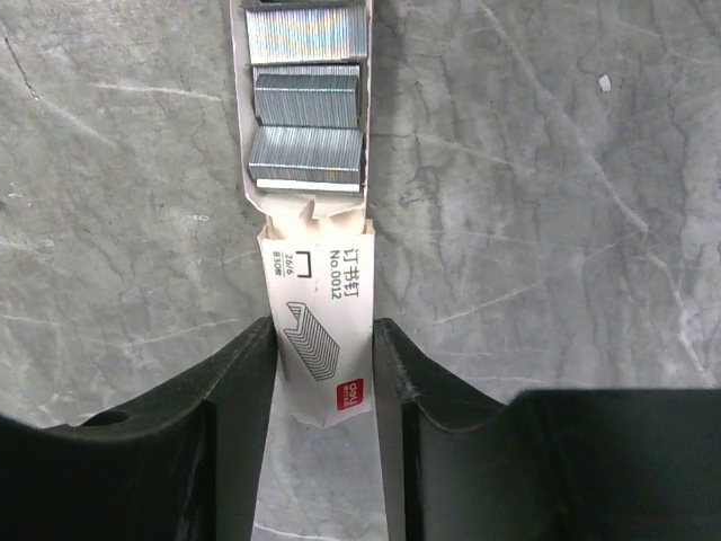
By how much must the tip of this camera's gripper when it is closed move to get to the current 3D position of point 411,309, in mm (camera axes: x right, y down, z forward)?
(27, -6, 5)

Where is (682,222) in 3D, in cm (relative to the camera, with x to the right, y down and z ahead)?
(9.7, -1.4, 14.9)

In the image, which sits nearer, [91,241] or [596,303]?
[91,241]

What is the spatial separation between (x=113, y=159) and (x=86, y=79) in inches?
0.81

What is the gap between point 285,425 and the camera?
16.8 cm

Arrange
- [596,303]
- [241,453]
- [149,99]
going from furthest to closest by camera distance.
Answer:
1. [596,303]
2. [149,99]
3. [241,453]

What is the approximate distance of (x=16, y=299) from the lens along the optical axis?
0.142 meters

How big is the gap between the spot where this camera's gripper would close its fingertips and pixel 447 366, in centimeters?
4.5

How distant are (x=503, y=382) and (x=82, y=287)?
13.8 centimetres

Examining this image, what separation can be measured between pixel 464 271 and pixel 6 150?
13.3 centimetres

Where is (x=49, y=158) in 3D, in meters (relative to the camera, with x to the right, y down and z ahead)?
(-0.084, -0.030, 0.127)

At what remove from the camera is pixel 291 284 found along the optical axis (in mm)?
126

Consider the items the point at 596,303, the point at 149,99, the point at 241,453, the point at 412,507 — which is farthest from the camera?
the point at 596,303

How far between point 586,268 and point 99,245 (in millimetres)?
146

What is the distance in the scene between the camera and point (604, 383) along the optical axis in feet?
0.561

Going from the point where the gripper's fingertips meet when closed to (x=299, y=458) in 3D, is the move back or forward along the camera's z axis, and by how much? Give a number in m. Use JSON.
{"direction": "forward", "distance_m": 0.025}

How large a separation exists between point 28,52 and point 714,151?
0.611 feet

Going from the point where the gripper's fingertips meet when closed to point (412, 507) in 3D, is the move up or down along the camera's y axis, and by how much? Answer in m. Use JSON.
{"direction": "down", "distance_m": 0.017}

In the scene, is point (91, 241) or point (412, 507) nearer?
point (412, 507)

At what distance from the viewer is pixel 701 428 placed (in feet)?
0.110

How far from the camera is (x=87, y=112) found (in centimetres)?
12.4

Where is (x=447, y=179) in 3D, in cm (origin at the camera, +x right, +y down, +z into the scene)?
(2.4, -2.6, 13.9)

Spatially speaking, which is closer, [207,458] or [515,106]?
[207,458]

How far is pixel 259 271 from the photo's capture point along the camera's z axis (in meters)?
0.145

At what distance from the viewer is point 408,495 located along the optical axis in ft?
0.250

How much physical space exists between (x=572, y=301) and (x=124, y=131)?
14.1 centimetres

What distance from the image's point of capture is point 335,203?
0.411 feet
